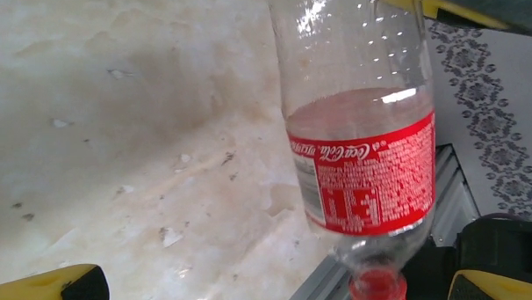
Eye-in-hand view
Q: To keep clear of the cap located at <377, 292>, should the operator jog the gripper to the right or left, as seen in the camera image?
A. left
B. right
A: A. left
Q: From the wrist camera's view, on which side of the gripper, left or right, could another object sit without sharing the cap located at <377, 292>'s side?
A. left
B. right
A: A. left
